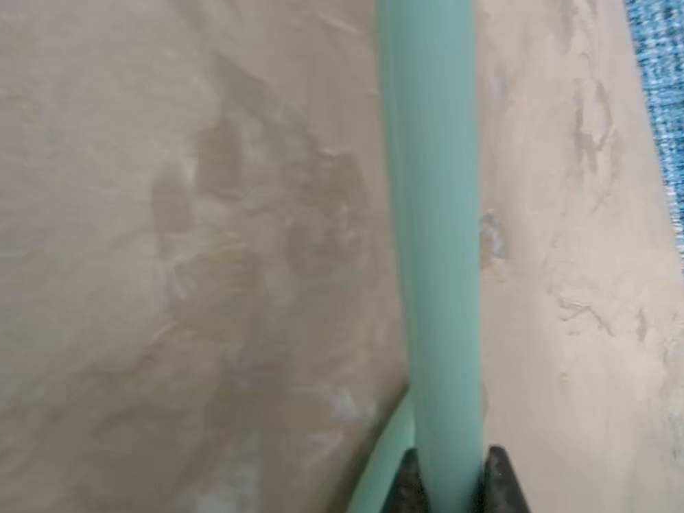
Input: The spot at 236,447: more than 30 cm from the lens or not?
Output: Nope
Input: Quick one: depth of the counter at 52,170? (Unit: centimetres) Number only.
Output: 9.1
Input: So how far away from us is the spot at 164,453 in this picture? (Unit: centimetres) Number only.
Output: 10.8
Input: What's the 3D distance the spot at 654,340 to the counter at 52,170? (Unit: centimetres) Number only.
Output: 32.3
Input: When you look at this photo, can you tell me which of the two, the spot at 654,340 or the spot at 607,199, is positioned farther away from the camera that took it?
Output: spot at 654,340
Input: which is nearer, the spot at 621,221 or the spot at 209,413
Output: spot at 209,413
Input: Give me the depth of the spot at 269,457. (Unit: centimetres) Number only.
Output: 12.2
